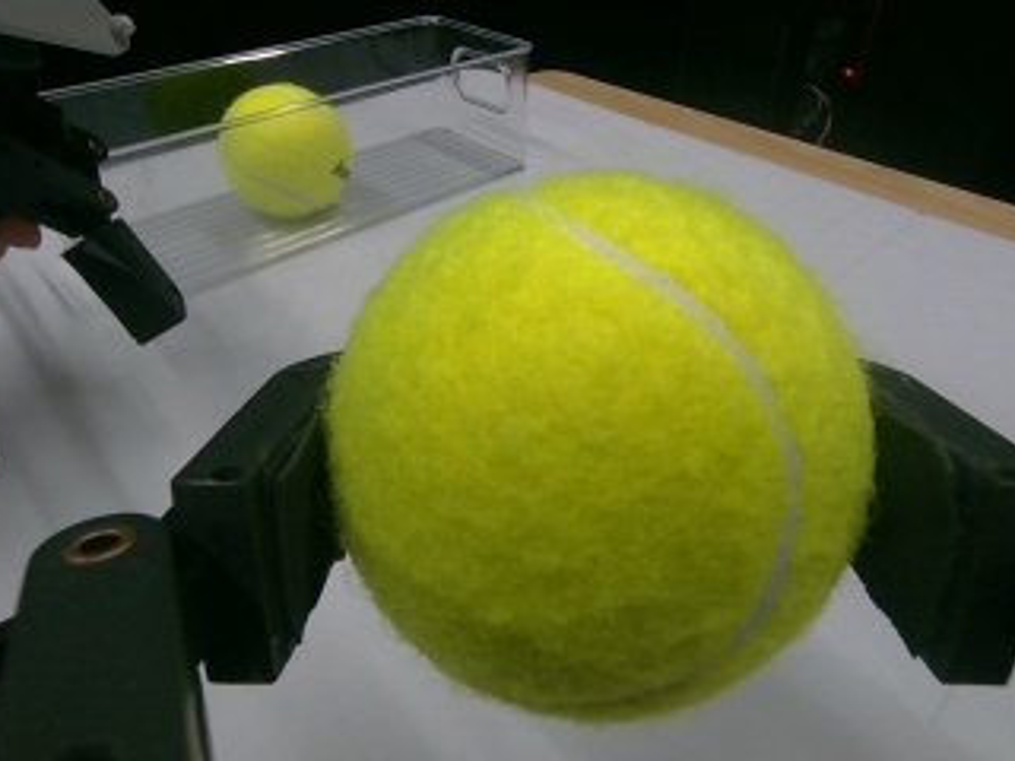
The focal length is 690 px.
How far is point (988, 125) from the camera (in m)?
1.372
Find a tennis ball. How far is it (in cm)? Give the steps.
Position in the image: (283, 147)
Edges: (285, 84), (285, 217)
Size in pixels = 217 − 84 = 133 px
Real size ≈ 6.6 cm
Distance = focal length × real size / size in pixels = 690 × 6.6 / 133 = 34.2 cm
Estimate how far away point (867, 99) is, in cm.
162.0
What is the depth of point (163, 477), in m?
0.233
